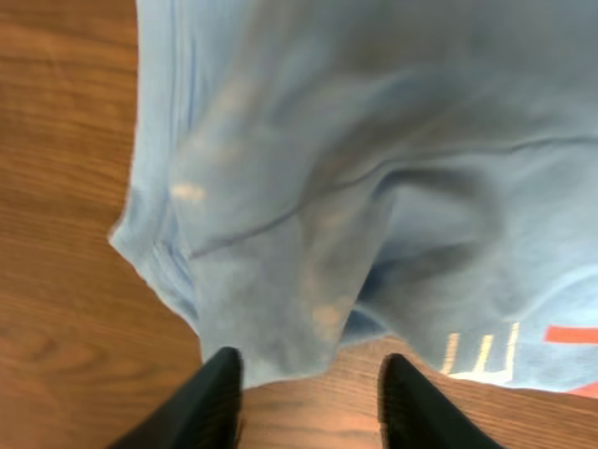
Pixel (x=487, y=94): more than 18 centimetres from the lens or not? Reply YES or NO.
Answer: NO
